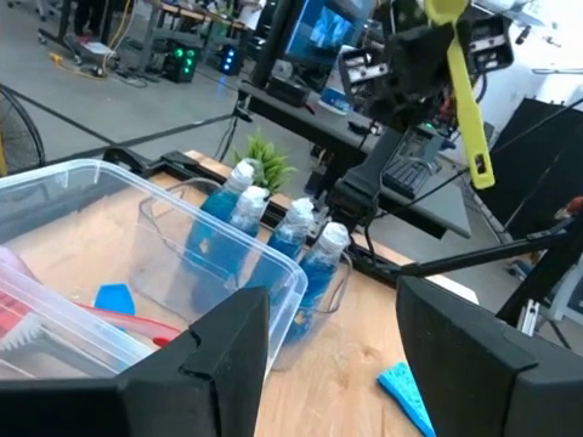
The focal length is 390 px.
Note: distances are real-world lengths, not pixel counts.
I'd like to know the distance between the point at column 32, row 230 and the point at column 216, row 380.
0.36 m
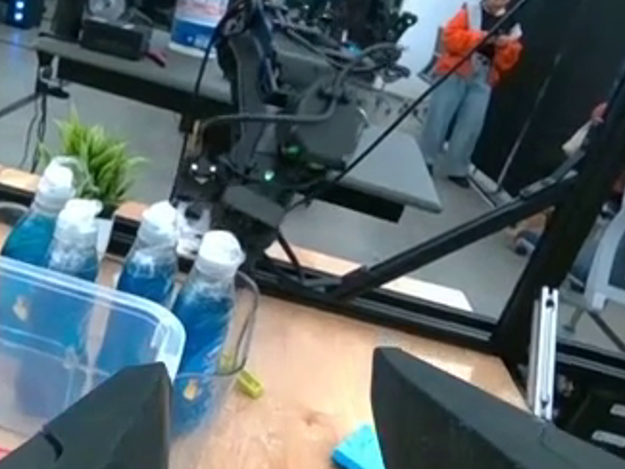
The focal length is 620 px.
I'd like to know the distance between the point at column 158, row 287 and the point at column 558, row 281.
0.51 m
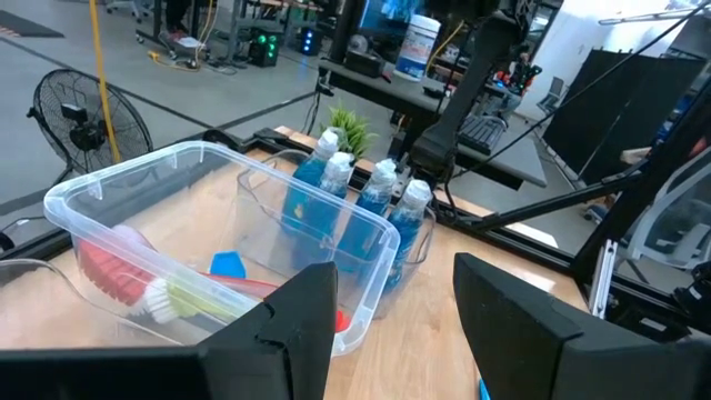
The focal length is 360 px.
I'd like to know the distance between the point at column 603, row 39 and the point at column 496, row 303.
6.08 m
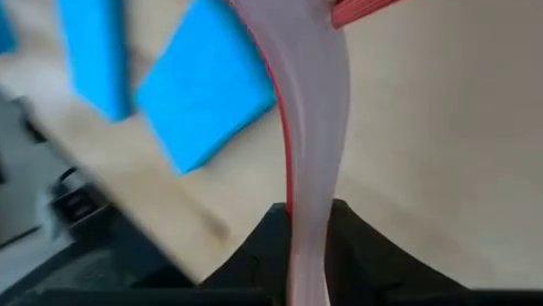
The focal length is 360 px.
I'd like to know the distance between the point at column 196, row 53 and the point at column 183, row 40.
0.01 m
